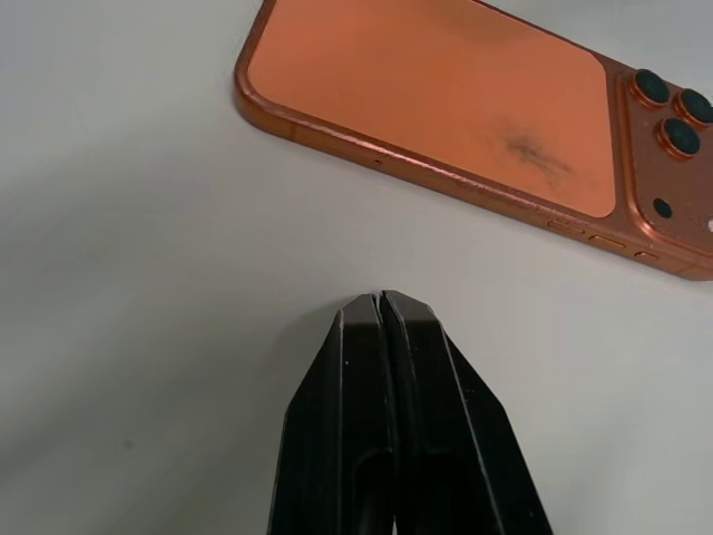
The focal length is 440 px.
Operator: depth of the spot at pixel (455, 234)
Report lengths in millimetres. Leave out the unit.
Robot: 111
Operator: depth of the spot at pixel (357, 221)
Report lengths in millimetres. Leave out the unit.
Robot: 106
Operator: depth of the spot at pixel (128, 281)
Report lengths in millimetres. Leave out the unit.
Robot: 93
